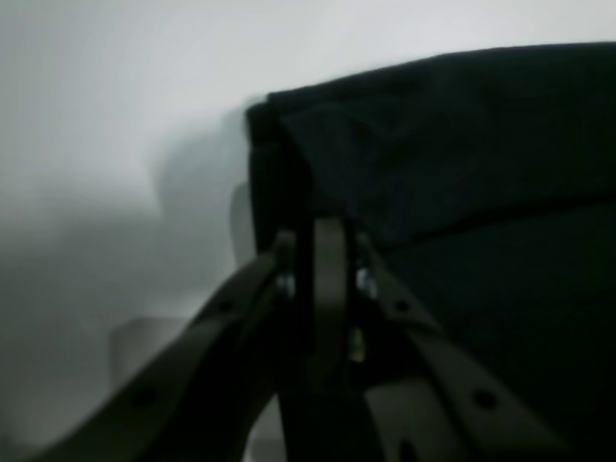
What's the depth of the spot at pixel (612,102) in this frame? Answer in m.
0.166 m
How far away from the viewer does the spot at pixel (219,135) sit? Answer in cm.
17.6 cm
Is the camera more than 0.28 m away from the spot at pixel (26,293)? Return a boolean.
False
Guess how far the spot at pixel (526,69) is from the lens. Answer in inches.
6.5 in
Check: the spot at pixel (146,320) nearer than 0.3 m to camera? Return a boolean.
True
